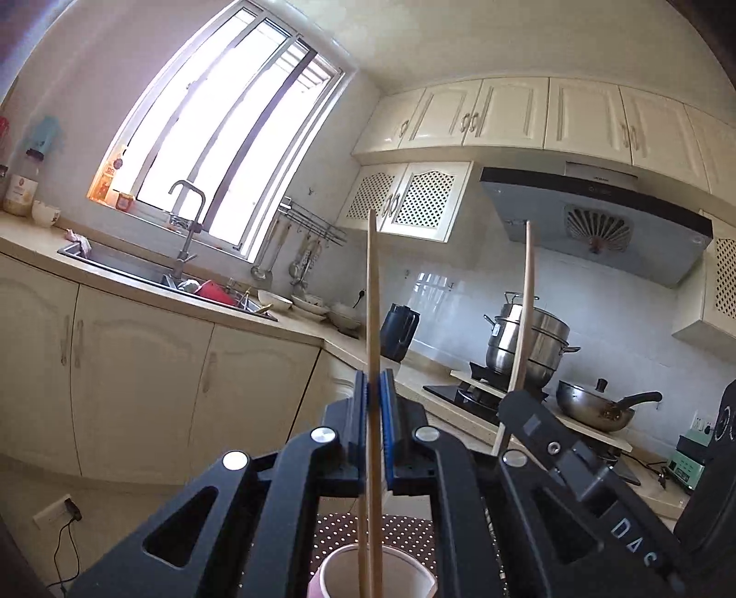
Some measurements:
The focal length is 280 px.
Distance from the surface at (134, 359) to the surface at (267, 139), in meters? 1.301 metres
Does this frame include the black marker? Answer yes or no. No
the depth at the wok, in meters? 0.588 metres
Compute the depth of the wooden chopstick at (373, 322) in camera coordinates. Use meters. 0.138 metres
